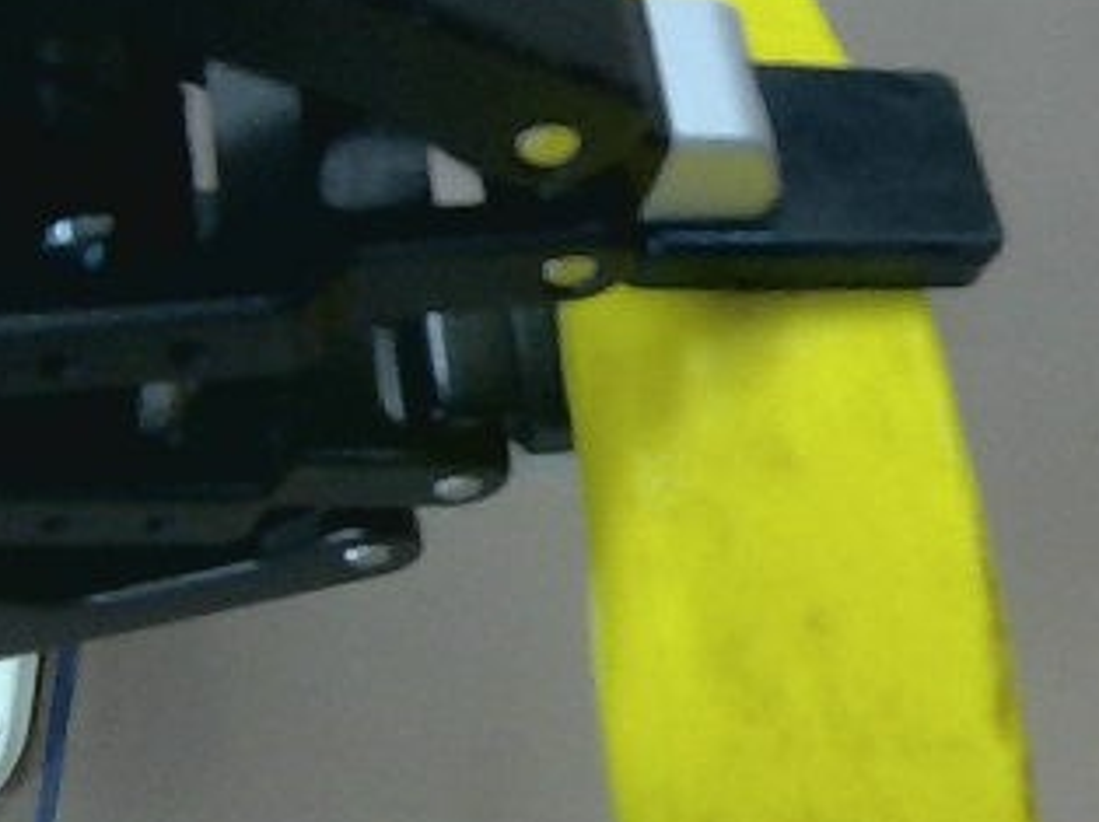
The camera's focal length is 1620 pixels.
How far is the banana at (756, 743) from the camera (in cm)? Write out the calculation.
Actual size ≈ 3.8 cm
Opposite edges: (606, 761), (1016, 714)
Size in pixels = √((1016 − 606)² + (761 − 714)²) = 413 px
Depth = focal length × actual size ÷ size in pixels = 1620 × 3.8 ÷ 413 = 14.9 cm
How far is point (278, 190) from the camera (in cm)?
13.2
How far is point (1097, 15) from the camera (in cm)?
40.0
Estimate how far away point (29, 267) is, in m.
0.12
